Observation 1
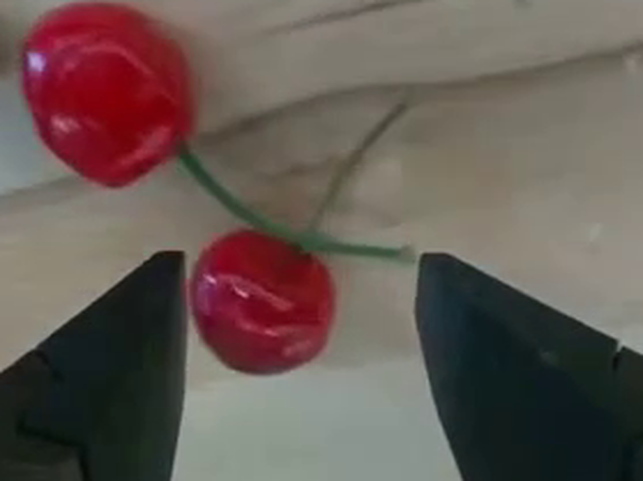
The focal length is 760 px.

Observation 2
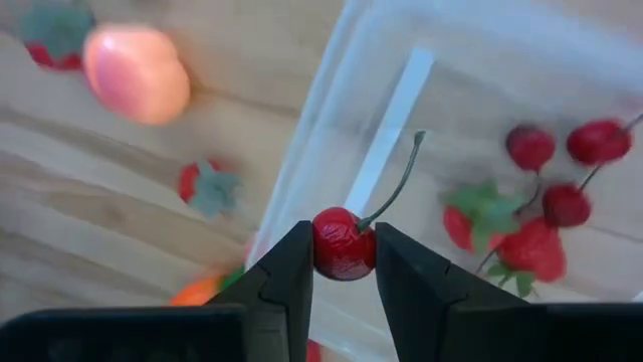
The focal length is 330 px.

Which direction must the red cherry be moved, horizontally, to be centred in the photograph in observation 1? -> right
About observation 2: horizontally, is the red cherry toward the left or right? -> right
